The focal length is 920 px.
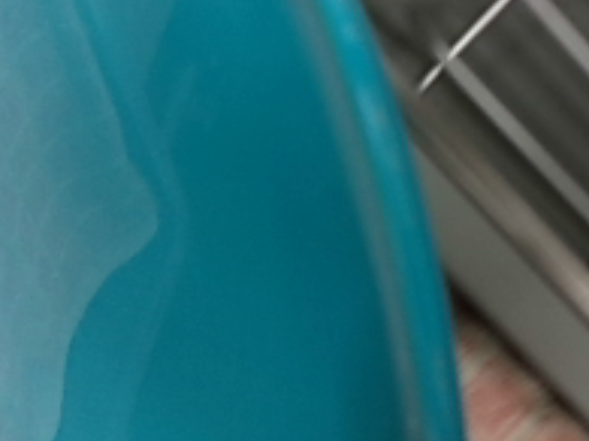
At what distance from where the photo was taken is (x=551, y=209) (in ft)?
0.962

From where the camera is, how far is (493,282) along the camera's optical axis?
21.5cm

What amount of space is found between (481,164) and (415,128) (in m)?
0.019

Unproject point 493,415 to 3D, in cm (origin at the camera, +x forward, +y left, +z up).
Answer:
(23.9, -5.2, -5.1)

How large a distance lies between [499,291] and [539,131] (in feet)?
0.313

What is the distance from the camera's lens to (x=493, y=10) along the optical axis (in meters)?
0.284

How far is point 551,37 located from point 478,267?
4.27 inches

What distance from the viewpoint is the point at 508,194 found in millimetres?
213

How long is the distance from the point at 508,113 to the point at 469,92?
15mm

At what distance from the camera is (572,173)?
0.296 m

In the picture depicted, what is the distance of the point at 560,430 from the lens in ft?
0.790

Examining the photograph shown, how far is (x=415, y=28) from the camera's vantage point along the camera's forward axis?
0.286 metres

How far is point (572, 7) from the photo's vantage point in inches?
11.27

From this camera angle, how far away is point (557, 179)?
0.294 meters

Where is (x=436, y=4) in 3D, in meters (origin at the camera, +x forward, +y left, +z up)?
(0.286, -0.045, 0.068)

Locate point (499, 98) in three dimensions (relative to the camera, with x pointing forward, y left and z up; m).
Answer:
(0.291, -0.066, 0.039)

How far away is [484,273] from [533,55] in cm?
10.4
